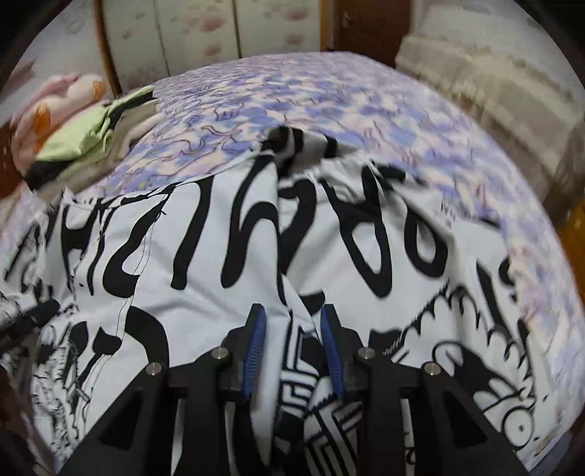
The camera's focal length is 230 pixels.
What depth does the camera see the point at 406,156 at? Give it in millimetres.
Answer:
Relative to the camera, the point at 406,156 sits at a depth of 223 millimetres.
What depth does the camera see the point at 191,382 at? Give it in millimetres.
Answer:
Relative to the camera, the point at 191,382 sits at a depth of 60 millimetres.
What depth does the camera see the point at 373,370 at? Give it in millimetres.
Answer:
Relative to the camera, the point at 373,370 sits at a depth of 67 millimetres.
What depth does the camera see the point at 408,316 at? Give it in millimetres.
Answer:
Relative to the camera, the point at 408,316 sits at a depth of 123 millimetres.
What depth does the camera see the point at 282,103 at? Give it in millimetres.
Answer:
Relative to the camera, the point at 282,103 sits at a depth of 331 millimetres.
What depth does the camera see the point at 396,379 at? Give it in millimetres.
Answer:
Relative to the camera, the point at 396,379 sits at a depth of 61 millimetres.
